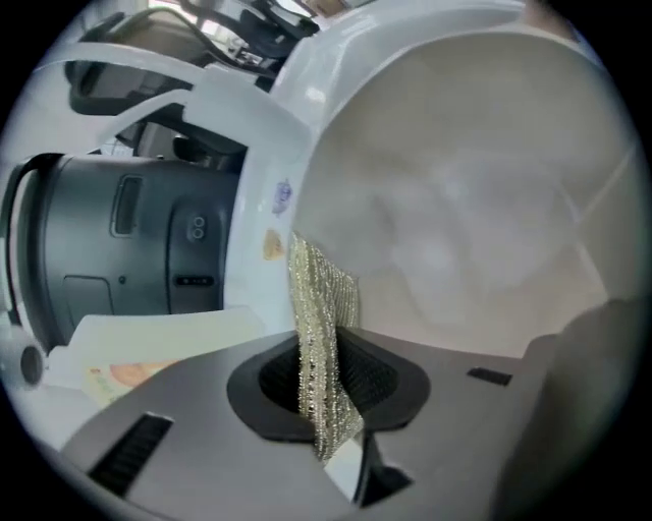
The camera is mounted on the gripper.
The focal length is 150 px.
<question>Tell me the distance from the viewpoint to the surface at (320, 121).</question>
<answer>That's 5.2 inches.</answer>
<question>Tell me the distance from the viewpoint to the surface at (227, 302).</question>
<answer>That's 8.2 inches.</answer>
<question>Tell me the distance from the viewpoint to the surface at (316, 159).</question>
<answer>That's 5.2 inches.</answer>
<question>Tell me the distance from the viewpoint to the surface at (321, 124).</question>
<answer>That's 5.2 inches.</answer>
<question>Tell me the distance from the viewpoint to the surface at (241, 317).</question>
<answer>That's 6.9 inches.</answer>
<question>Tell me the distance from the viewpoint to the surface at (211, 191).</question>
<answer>That's 11.7 inches.</answer>
